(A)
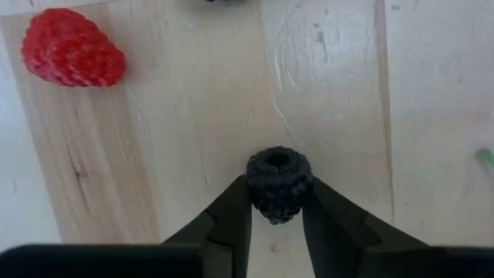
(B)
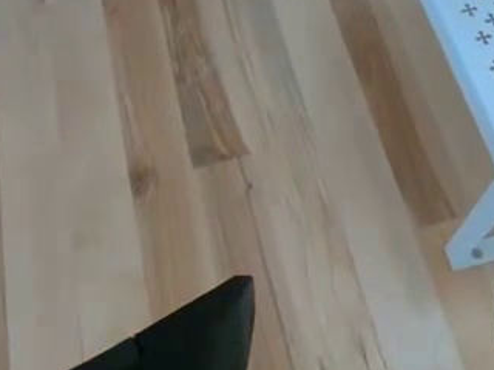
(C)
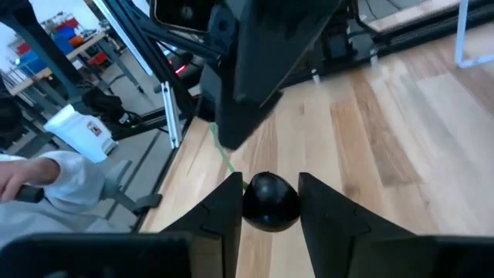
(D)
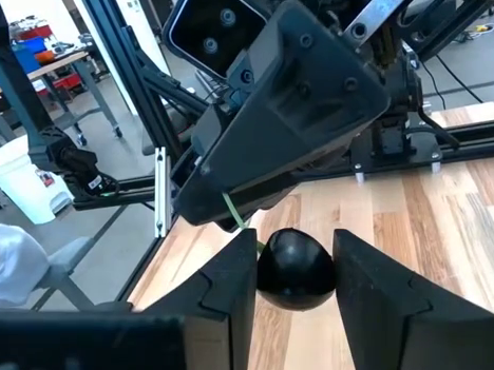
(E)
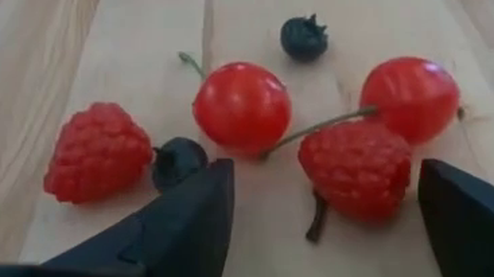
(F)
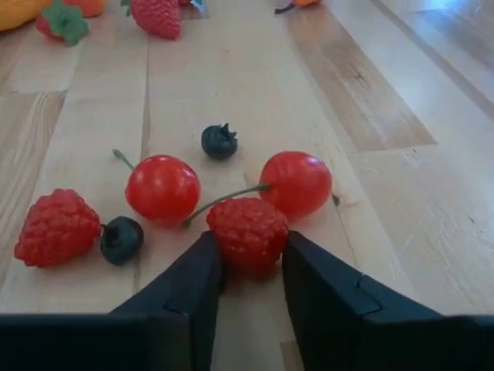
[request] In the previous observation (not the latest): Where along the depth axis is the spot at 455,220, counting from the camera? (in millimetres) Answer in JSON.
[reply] {"value_mm": 85}
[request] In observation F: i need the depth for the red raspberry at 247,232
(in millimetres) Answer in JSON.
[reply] {"value_mm": 98}
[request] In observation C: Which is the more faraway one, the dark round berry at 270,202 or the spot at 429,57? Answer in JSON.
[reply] {"value": "spot at 429,57"}
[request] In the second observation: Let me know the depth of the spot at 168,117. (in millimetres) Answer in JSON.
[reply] {"value_mm": 376}
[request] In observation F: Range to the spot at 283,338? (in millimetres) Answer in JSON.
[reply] {"value_mm": 97}
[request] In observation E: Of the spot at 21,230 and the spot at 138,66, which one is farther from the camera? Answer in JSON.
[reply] {"value": "spot at 138,66"}
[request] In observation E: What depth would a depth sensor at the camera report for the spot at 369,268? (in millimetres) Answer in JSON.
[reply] {"value_mm": 101}
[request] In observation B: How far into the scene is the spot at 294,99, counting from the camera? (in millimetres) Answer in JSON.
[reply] {"value_mm": 366}
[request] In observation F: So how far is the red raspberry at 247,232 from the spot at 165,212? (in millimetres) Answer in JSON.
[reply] {"value_mm": 30}
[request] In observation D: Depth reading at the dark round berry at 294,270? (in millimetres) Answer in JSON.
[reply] {"value_mm": 96}
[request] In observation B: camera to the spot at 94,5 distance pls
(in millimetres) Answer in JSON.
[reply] {"value_mm": 429}
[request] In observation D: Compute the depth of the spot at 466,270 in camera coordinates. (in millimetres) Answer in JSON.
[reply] {"value_mm": 330}
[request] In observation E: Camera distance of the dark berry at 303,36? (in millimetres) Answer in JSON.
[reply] {"value_mm": 136}
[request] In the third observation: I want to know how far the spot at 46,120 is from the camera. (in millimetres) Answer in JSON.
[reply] {"value_mm": 2889}
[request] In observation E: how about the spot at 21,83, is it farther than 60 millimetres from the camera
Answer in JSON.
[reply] {"value": true}
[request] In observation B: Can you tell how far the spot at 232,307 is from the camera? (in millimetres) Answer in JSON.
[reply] {"value_mm": 88}
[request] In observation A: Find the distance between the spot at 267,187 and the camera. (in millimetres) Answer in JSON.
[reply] {"value_mm": 86}
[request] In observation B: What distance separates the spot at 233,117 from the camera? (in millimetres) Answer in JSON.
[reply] {"value_mm": 368}
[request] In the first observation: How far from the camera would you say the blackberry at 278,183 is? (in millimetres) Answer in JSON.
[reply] {"value_mm": 85}
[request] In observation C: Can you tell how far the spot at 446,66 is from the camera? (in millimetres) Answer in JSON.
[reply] {"value_mm": 373}
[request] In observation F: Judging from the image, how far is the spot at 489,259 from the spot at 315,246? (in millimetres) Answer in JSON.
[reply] {"value_mm": 67}
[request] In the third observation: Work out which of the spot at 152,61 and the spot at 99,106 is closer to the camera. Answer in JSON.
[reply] {"value": "spot at 152,61"}
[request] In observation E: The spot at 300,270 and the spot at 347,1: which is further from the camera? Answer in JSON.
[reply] {"value": "spot at 347,1"}
